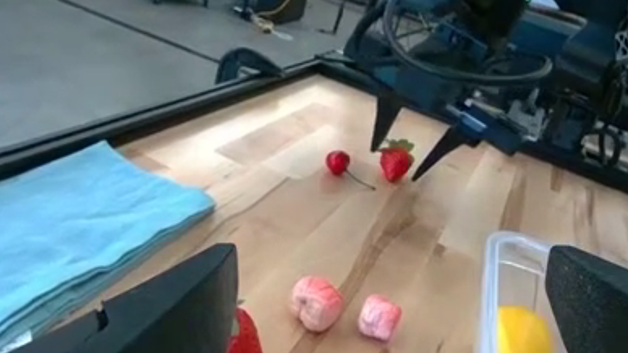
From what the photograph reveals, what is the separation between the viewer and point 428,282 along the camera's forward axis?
0.397m

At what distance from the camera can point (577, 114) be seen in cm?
71.1

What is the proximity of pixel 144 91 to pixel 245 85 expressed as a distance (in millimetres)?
2169

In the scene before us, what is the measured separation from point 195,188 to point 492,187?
356mm

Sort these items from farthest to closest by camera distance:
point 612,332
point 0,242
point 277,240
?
point 277,240, point 0,242, point 612,332

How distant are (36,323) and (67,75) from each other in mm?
2648

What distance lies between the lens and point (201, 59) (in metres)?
3.292

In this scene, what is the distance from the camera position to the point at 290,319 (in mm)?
327

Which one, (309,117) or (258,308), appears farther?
(309,117)

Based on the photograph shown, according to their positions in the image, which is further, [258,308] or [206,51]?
[206,51]

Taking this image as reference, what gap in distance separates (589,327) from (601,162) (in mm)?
745

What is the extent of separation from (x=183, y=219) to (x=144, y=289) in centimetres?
29.6

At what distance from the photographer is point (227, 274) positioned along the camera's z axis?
0.099m

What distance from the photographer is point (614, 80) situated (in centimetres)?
64.2

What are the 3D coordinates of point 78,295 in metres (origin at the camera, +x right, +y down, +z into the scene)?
(-0.129, 0.066, 0.297)

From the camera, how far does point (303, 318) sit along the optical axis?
0.319 metres

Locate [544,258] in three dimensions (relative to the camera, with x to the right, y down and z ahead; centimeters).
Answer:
(15.1, 5.3, 33.2)

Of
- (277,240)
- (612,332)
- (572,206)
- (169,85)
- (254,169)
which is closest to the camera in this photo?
(612,332)

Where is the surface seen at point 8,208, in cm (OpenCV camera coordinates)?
(-19.8, 2.1, 35.2)

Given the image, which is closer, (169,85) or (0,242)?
(0,242)

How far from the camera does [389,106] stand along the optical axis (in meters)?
0.497

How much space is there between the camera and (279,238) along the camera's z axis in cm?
40.2

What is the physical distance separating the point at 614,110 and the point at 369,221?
0.443 metres
